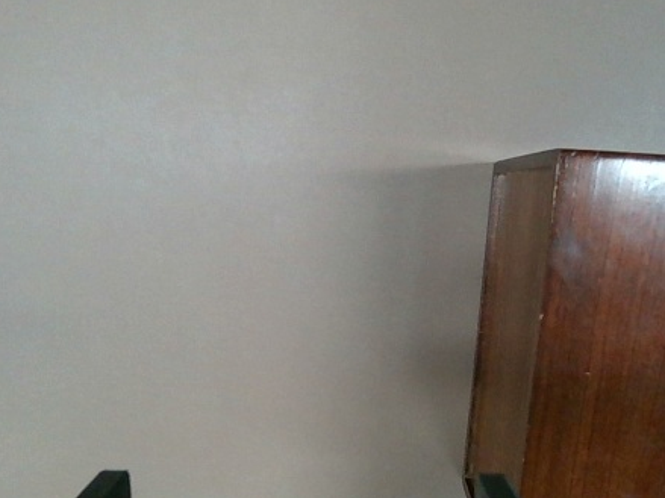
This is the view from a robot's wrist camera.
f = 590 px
**Question:** What's the distance from my viewpoint to pixel (330, 79)? No need to be exact.
**Answer:** Around 60 cm.

**Question:** what depth is pixel (268, 327) at
No need to be exact.
**Answer:** Around 63 cm.

**Question:** Find the depth of pixel (552, 262). No need to be exact.
**Answer:** Around 40 cm.

**Question:** Pixel (629, 230) further away than pixel (400, 468)? True or false?
**Answer:** False.

**Question:** Along the viewing direction, how far away is pixel (38, 133)? No need to be exact.
**Answer:** Around 63 cm.

**Question:** what is distance between pixel (74, 88) and pixel (268, 327)
No need to be exact.
**Answer:** Around 32 cm.

**Question:** Guess how far pixel (74, 88) is from the lens. No need to be exact.
**Answer:** Around 62 cm.

